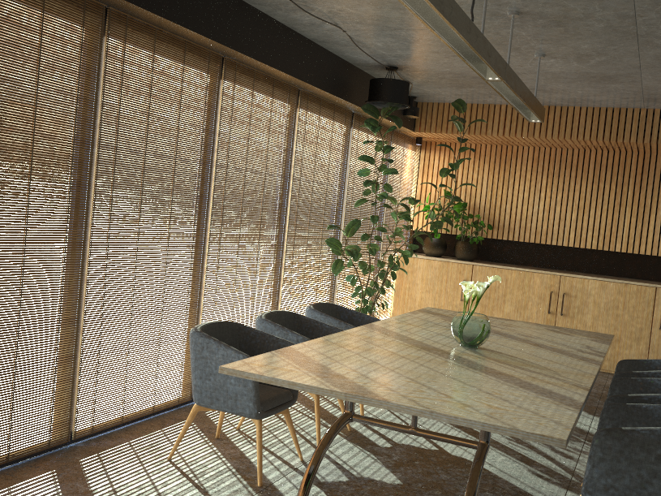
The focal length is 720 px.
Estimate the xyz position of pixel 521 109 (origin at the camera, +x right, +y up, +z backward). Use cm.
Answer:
(170, 123, -638)

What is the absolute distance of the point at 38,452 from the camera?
4.83 m

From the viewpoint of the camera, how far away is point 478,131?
32.7 ft

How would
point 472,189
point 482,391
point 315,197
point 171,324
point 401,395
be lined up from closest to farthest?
point 401,395 → point 482,391 → point 171,324 → point 315,197 → point 472,189

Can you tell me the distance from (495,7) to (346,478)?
366 centimetres

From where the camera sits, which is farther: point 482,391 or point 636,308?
point 636,308

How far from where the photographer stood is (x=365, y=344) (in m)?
4.99

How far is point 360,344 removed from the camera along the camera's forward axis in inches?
196

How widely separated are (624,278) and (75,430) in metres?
8.05

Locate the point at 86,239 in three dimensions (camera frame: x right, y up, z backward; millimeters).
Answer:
(-1693, 56, -4978)

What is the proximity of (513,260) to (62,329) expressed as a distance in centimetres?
778

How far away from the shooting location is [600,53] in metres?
6.57

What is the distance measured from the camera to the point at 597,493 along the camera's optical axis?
384 centimetres

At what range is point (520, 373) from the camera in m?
4.54

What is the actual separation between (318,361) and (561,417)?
1422mm

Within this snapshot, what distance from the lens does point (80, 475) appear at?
4576mm

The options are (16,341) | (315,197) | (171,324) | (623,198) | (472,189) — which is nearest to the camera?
(16,341)

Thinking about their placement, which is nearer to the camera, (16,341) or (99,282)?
(16,341)

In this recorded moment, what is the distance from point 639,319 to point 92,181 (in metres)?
7.55

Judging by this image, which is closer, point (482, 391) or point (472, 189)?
point (482, 391)

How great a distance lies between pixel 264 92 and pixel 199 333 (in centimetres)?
310

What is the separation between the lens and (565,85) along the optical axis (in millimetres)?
8169

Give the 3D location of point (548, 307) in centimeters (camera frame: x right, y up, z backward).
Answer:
(306, -83, -1012)
